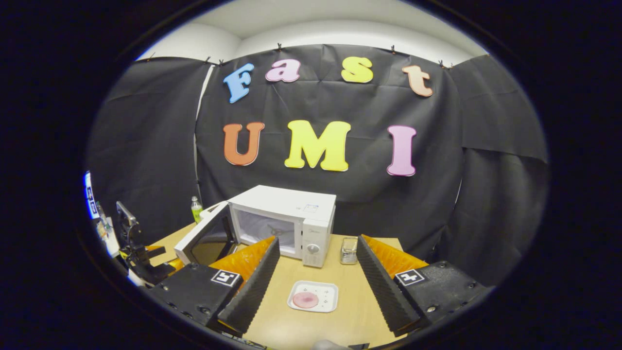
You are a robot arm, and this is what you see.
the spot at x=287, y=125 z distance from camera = 85.0 cm
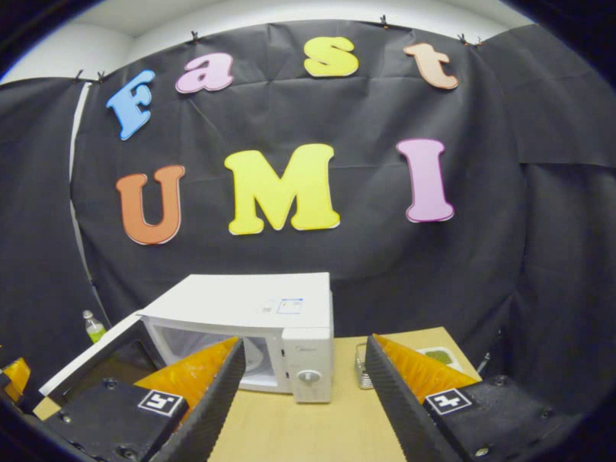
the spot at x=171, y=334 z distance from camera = 45.0 cm
